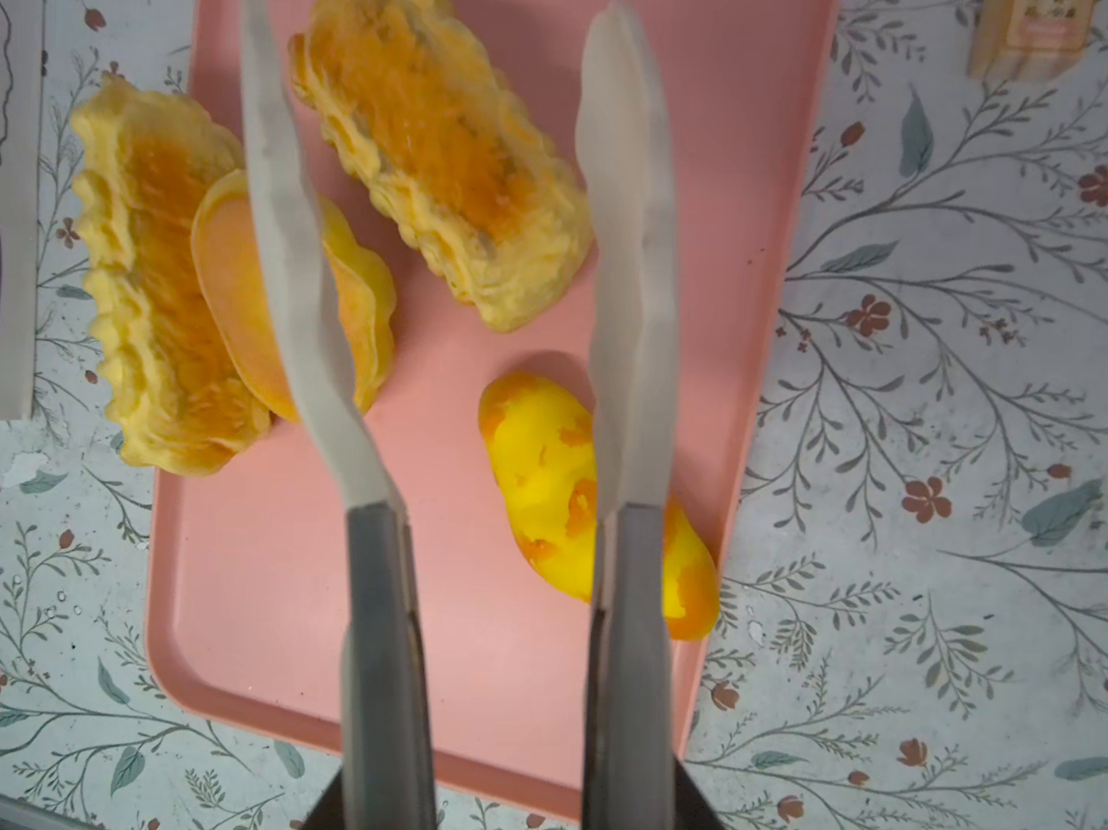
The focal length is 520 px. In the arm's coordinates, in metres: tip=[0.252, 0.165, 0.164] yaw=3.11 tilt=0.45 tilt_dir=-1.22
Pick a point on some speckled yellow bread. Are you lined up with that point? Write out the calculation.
Speckled yellow bread: at (433, 134)
Where the gripper would land: (559, 574)
Error right in the image ≈ -0.044 m
Error up in the image ≈ 0.154 m
Image right, in the arm's axes = (cos(yaw), sin(yaw)) = (cos(3.11), sin(3.11)) = (-1.000, 0.032)
Image up, in the arm's axes = (-sin(yaw), cos(yaw)) = (-0.032, -1.000)
Move = error right × image right + error up × image up = -0.044 × (-1.000, 0.032) + 0.154 × (-0.032, -1.000) = (0.039, -0.155) m
Target = tip + move = (0.252, 0.165) + (0.039, -0.155) = (0.291, 0.010) m
Distance to move = √(0.039² + (-0.155)²) = 0.160 m
Lined up (within 0.02 m)? 0.160 ≥ 0.02, so no
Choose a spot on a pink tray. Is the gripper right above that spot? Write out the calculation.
Pink tray: at (246, 607)
Where the gripper would land: (559, 574)
Error right in the image ≈ -0.162 m
Error up in the image ≈ -0.031 m
Image right, in the arm's axes = (cos(yaw), sin(yaw)) = (cos(3.11), sin(3.11)) = (-1.000, 0.032)
Image up, in the arm's axes = (-sin(yaw), cos(yaw)) = (-0.032, -1.000)
Move = error right × image right + error up × image up = -0.162 × (-1.000, 0.032) + (-0.031) × (-0.032, -1.000) = (0.163, 0.026) m
Target = tip + move = (0.252, 0.165) + (0.163, 0.026) = (0.415, 0.191) m
Distance to move = √(0.163² + 0.026²) = 0.165 m
Lined up (within 0.02 m)? 0.165 ≥ 0.02, so no
